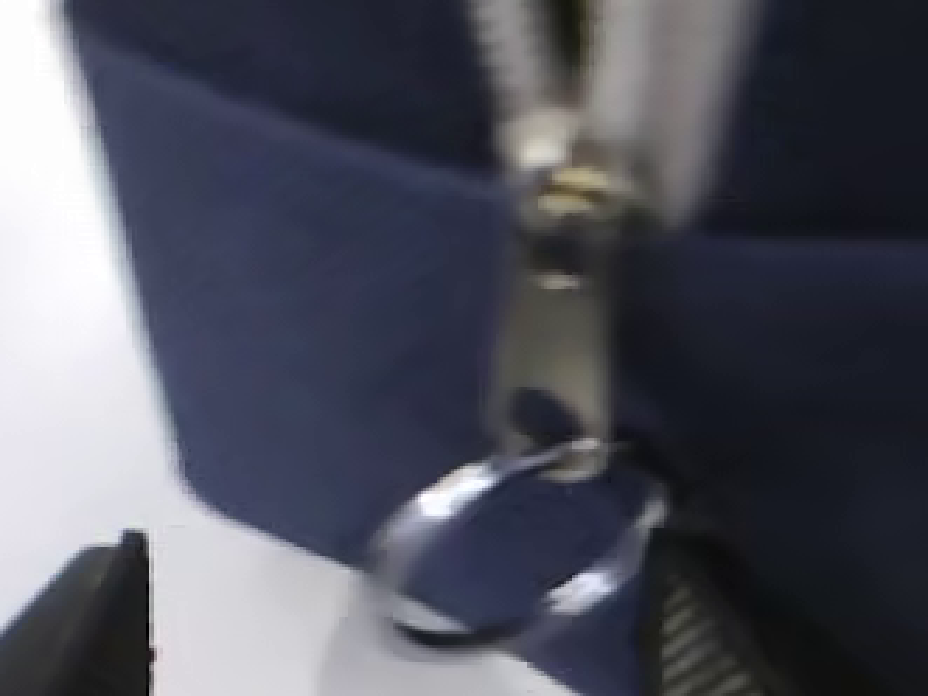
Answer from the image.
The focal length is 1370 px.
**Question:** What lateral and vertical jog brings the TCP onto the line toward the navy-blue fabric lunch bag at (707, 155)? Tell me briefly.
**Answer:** Correction is 1.9 centimetres right and 4.9 centimetres up.

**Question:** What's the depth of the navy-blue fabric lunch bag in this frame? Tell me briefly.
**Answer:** 8.4 centimetres, roughly.

